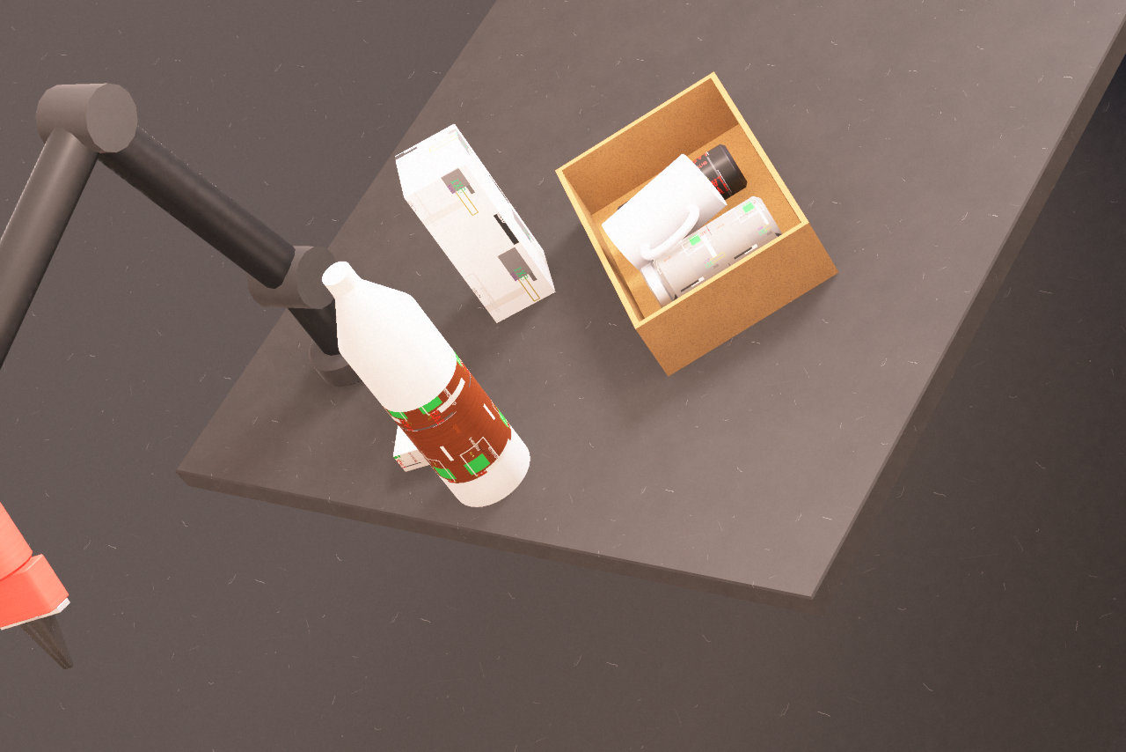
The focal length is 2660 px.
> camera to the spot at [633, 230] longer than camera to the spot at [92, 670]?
Nope.
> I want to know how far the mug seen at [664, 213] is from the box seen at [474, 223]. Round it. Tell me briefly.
Between the mug seen at [664, 213] and the box seen at [474, 223], the distance is 0.2 m.
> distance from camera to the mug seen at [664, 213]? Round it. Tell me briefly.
The mug seen at [664, 213] sits 2.7 m from the camera.
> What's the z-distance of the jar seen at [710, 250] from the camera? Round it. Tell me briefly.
Along the camera's viewing axis, the jar seen at [710, 250] is 2.7 m out.
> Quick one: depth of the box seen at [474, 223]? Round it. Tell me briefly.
The distance from the camera to the box seen at [474, 223] is 2.8 m.
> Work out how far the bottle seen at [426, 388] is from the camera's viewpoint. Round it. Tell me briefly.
Relative to the camera, the bottle seen at [426, 388] sits at a depth of 2.6 m.
